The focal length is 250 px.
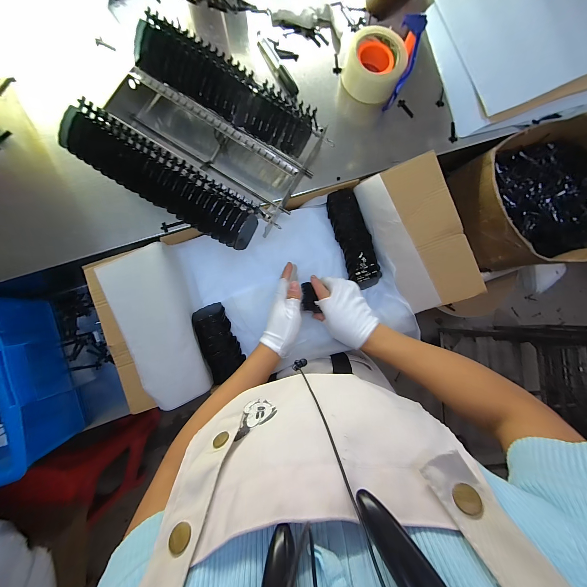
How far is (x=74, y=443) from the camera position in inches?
33.02

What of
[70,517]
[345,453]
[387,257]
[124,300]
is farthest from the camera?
[70,517]

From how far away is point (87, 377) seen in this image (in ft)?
1.778

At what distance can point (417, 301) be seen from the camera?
1.507ft

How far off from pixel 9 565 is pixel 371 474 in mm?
915

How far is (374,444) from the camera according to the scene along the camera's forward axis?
0.193 m

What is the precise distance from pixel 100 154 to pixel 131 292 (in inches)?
8.07

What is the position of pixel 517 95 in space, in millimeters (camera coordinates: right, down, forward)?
(438, -387, 485)

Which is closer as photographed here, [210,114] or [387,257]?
[210,114]

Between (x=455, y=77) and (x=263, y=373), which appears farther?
(x=455, y=77)

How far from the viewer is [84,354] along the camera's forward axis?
1.737 feet

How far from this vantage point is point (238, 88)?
0.374 metres

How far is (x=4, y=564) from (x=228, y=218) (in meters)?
0.904

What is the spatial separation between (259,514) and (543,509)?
180 mm

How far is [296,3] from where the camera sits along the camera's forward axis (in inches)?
19.20

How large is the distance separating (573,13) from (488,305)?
130.9 centimetres

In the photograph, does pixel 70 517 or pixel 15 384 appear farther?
pixel 70 517

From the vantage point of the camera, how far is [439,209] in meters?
0.440

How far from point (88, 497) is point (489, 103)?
150.5 cm

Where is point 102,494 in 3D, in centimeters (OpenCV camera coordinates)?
(-70.3, 74.0, 91.0)

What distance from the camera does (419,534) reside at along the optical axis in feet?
0.484

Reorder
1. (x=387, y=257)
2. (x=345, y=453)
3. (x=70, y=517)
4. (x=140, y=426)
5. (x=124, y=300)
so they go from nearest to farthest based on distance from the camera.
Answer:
1. (x=345, y=453)
2. (x=124, y=300)
3. (x=387, y=257)
4. (x=70, y=517)
5. (x=140, y=426)

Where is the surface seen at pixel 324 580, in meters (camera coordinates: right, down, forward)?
(0.017, 0.154, 0.133)
